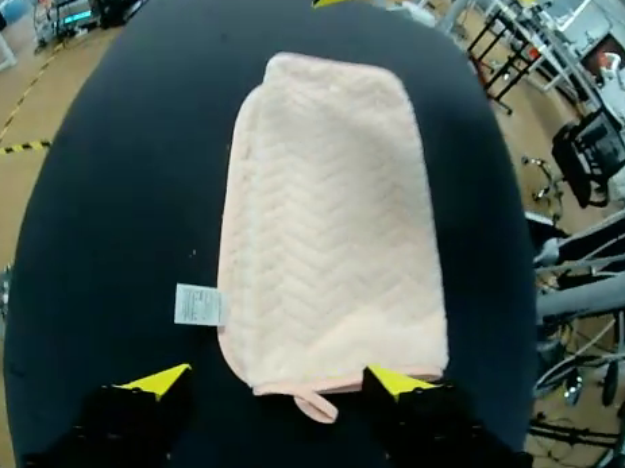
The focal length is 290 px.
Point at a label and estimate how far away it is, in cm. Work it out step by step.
Pixel: (196, 306)
Opposite edges: (174, 303), (220, 306)
Apparent size = sqrt((220 - 174)**2 + (306 - 303)**2) = 46 px
True size ~ 3.7 cm
Depth = focal length * true size / apparent size = 290 * 3.7 / 46 = 23.3 cm
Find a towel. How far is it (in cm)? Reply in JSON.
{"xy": [330, 223], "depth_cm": 24.3}
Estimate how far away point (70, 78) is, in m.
1.112
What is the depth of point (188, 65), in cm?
29.2
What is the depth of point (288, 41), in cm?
32.0
